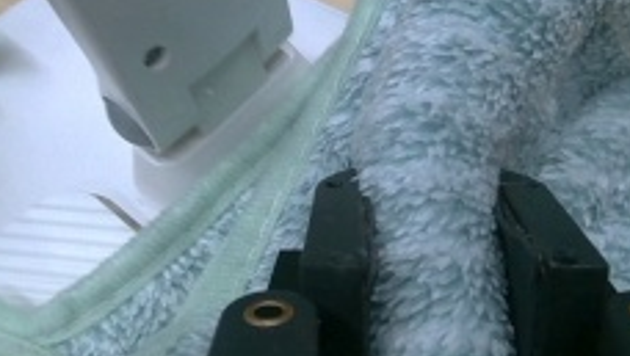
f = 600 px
The distance between the lens and the spot at pixel 346,211 is 83 mm.
Along the camera's viewing axis, the fluffy mint-green towel @ 559,56 is 95 mm out.
Of the spot at pixel 313,111 and the spot at pixel 274,351, the one with the larger depth is the spot at pixel 313,111.
From the spot at pixel 313,111 to the fluffy mint-green towel @ 559,56 it is 49 mm.
By my estimate, the spot at pixel 435,86 is 91 mm from the camera.
The camera depth at the spot at pixel 562,53 is 95 mm.
